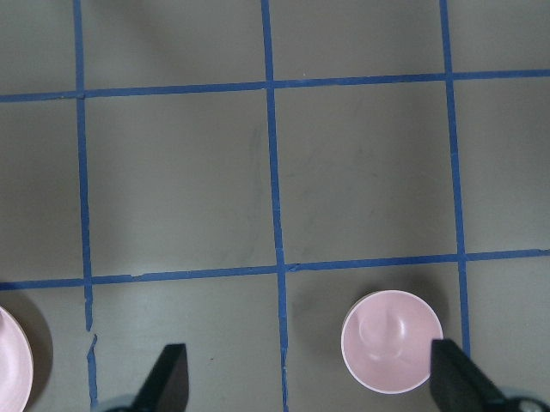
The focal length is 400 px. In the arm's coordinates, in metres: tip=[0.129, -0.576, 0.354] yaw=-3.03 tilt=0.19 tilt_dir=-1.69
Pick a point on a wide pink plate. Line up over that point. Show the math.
Wide pink plate: pixel (390, 328)
Where the gripper would land: (277, 274)
Gap right in the image: about 0.142 m
Gap up in the image: about -0.070 m
Image right, in the arm's axes = (cos(yaw), sin(yaw)) = (cos(-3.03), sin(-3.03)) = (-0.994, -0.111)
Image up, in the arm's axes = (-sin(yaw), cos(yaw)) = (0.111, -0.994)
Move = gap right * image right + gap up * image up = 0.142 * (-0.994, -0.111) + (-0.070) * (0.111, -0.994) = (-0.149, 0.054) m
Goal = tip + move = (0.129, -0.576) + (-0.149, 0.054) = (-0.020, -0.522) m
Distance to move = sqrt((-0.149)^2 + 0.054^2) = 0.158 m
Lined up before moving (within 0.02 m)? 0.158 >= 0.02, so no
